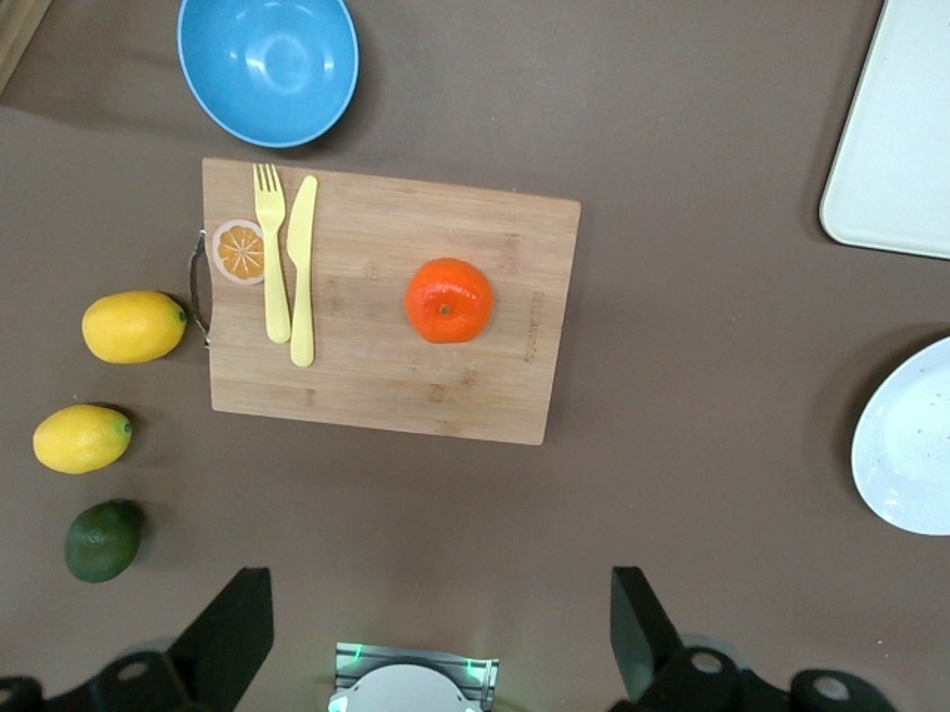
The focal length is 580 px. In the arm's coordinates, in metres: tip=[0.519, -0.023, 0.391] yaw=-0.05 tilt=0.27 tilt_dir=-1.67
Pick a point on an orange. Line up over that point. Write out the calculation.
Orange: pixel (450, 297)
Going straight down, the gripper lands at: (472, 297)
Error right in the picture ≈ -0.018 m
Error up in the picture ≈ 0.000 m
Picture right, in the arm's axes = (cos(yaw), sin(yaw)) = (cos(-0.05), sin(-0.05)) = (0.999, -0.050)
Picture up, in the arm's axes = (-sin(yaw), cos(yaw)) = (0.050, 0.999)
Move = error right × picture right + error up × picture up = -0.018 × (0.999, -0.050) + 0.000 × (0.050, 0.999) = (-0.018, 0.001) m
New position = tip + move = (0.519, -0.023) + (-0.018, 0.001) = (0.501, -0.022) m
Length of the move = √((-0.018)² + 0.001²) = 0.018 m
Lined up already (within 0.02 m)? 0.018 < 0.02, so yes
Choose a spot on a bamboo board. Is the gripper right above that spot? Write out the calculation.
Bamboo board: pixel (374, 377)
Going straight down, the gripper lands at: (472, 297)
Error right in the picture ≈ -0.099 m
Error up in the picture ≈ -0.092 m
Picture right, in the arm's axes = (cos(yaw), sin(yaw)) = (cos(-0.05), sin(-0.05)) = (0.999, -0.050)
Picture up, in the arm's axes = (-sin(yaw), cos(yaw)) = (0.050, 0.999)
Move = error right × picture right + error up × picture up = -0.099 × (0.999, -0.050) + (-0.092) × (0.050, 0.999) = (-0.104, -0.087) m
New position = tip + move = (0.519, -0.023) + (-0.104, -0.087) = (0.415, -0.110) m
Length of the move = √((-0.104)² + (-0.087)²) = 0.136 m
Lined up (within 0.02 m)? 0.136 ≥ 0.02, so no
